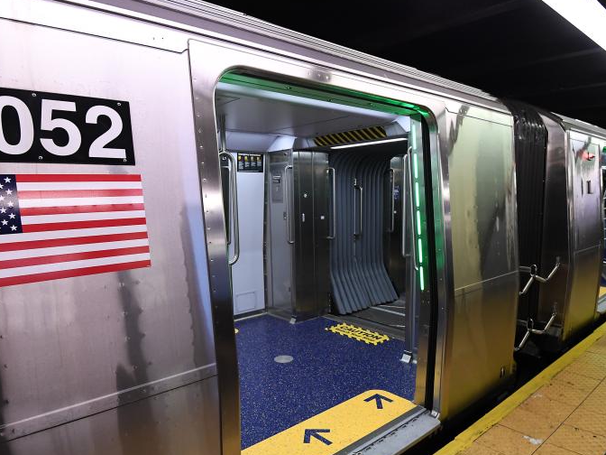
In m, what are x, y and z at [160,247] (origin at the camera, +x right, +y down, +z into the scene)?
(-0.52, 0.08, 1.64)

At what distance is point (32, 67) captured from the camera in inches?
55.5

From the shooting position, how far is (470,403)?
327 centimetres

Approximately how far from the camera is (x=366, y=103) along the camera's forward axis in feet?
8.92

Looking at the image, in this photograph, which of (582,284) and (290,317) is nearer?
(582,284)

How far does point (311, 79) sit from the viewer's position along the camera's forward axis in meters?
2.15

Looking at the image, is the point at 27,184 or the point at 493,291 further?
the point at 493,291

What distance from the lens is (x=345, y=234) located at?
6735mm

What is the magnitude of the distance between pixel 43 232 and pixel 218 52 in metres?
0.93

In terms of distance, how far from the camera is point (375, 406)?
341cm

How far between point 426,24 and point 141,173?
3.78m

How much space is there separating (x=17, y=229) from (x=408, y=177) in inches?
164

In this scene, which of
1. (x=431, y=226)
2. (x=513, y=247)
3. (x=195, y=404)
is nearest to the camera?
(x=195, y=404)

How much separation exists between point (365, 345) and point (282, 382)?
133 centimetres

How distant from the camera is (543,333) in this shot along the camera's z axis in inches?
174

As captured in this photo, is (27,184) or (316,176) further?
(316,176)

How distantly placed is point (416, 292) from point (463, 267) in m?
1.50

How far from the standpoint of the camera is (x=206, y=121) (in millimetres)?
1758

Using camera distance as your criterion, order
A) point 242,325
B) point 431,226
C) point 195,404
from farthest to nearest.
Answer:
point 242,325 → point 431,226 → point 195,404

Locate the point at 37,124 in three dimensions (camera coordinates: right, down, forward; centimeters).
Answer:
(-81, -31, 141)

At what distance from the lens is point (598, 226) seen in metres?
5.00

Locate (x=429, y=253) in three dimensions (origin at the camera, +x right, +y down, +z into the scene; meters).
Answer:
(0.88, 0.18, 3.05)

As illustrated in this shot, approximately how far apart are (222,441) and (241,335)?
12.3ft
